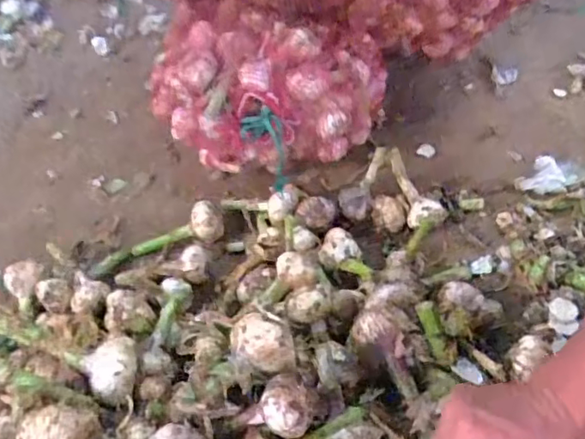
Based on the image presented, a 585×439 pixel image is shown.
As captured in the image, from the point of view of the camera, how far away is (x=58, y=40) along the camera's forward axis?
1216mm

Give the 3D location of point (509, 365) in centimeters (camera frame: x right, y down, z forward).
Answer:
(23.5, 15.8, 57.4)

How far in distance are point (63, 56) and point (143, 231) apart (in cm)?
56.3

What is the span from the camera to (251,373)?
46.6cm

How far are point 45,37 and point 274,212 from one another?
793 mm

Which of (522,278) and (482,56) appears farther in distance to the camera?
(482,56)

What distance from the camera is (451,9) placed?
2.566ft

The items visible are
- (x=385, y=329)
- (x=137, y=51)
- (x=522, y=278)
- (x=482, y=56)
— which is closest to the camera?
(x=385, y=329)

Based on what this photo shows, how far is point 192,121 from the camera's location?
0.819m

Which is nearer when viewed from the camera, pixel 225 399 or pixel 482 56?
pixel 225 399

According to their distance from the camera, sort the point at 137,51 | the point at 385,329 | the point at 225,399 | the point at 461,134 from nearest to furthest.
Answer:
the point at 225,399, the point at 385,329, the point at 461,134, the point at 137,51

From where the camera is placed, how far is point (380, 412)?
0.515 m

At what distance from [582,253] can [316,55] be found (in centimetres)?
45.7

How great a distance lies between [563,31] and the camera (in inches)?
45.61

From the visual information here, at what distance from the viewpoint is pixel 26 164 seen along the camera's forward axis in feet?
3.198

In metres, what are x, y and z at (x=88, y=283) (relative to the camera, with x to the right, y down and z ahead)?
(-0.259, 0.083, 0.706)

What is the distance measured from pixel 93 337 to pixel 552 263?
1.907 feet

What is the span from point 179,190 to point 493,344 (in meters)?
0.519

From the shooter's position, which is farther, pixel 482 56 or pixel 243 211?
pixel 482 56

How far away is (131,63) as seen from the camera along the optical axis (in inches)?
47.99

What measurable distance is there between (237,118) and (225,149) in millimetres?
85

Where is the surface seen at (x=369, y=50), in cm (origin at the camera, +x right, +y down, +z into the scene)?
(11.6, -25.2, 82.6)

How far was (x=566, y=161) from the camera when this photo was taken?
855mm
